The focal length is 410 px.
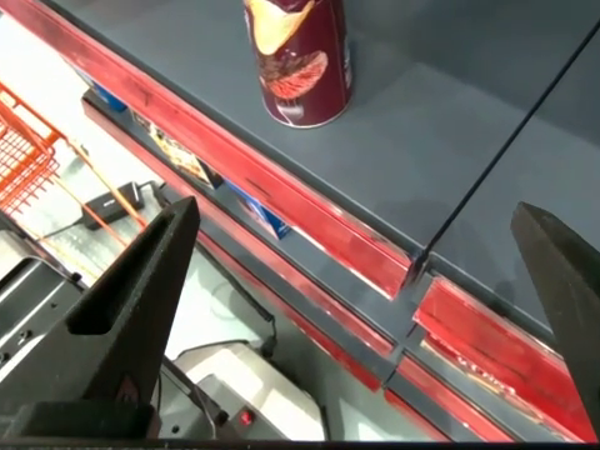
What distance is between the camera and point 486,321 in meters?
0.23

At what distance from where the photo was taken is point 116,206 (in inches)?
60.32

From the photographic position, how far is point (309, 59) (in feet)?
0.78

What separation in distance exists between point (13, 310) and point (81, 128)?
59.39 inches

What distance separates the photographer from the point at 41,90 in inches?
72.64

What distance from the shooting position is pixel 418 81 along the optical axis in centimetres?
31.0

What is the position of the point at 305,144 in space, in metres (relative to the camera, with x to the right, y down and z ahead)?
(0.004, -0.058, 0.300)

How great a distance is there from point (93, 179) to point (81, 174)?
7.1 centimetres

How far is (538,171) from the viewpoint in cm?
26.2

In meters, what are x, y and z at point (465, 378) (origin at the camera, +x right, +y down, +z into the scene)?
(0.247, 0.229, 0.601)

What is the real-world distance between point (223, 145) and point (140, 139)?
2.202 feet

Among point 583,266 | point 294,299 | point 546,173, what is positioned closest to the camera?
point 583,266

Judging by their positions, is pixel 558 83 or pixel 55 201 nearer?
pixel 558 83

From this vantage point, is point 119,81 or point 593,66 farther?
point 119,81

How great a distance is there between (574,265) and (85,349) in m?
0.10

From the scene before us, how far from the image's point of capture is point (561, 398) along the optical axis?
0.22m

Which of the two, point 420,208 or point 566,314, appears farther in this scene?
point 420,208

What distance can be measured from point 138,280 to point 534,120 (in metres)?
0.28

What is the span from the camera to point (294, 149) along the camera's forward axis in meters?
0.30

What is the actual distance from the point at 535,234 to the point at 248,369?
970 mm

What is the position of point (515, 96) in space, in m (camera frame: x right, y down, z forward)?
(0.157, -0.093, 0.290)

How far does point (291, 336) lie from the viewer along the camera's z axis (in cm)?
122.7

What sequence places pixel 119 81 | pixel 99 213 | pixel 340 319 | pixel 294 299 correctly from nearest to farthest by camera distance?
pixel 119 81 < pixel 340 319 < pixel 294 299 < pixel 99 213
